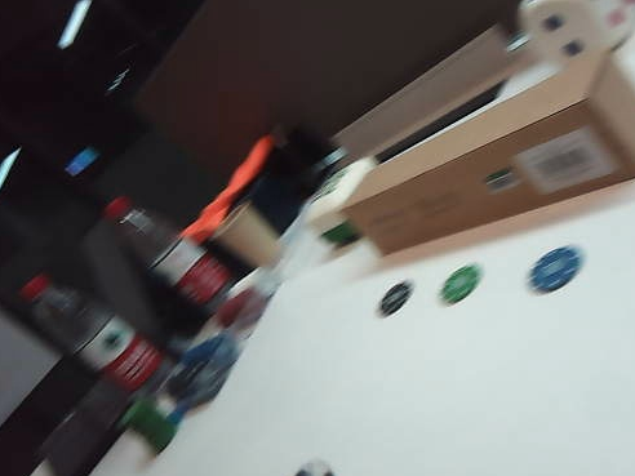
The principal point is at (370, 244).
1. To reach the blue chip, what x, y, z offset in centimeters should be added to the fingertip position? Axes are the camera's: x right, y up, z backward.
(12.9, 2.1, -28.3)
